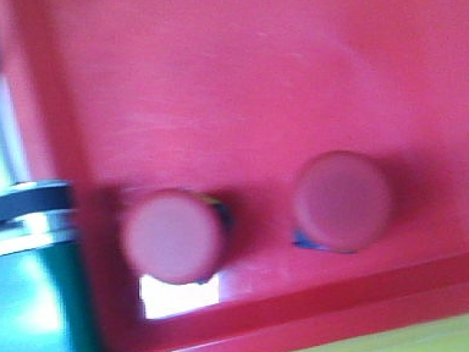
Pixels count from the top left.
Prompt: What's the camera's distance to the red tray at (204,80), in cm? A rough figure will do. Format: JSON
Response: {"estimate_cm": 30}

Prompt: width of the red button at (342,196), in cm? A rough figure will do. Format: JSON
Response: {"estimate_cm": 4}

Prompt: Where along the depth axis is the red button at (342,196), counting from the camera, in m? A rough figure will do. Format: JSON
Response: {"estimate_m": 0.22}

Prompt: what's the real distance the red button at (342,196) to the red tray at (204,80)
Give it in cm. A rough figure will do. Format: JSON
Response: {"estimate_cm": 11}

